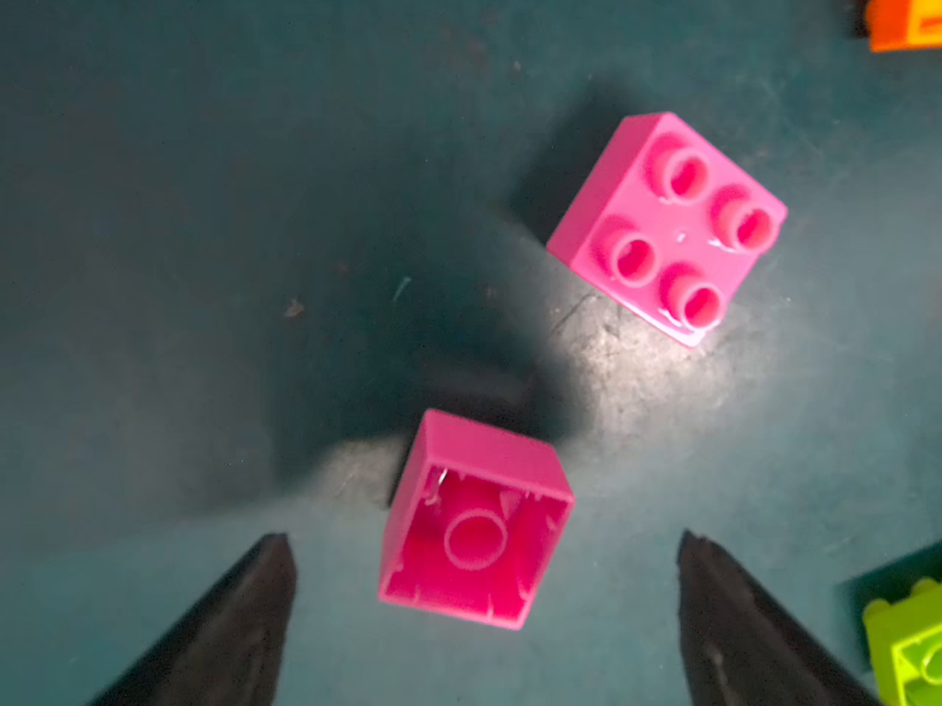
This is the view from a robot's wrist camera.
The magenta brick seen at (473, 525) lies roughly 0.008m from the fingertips.
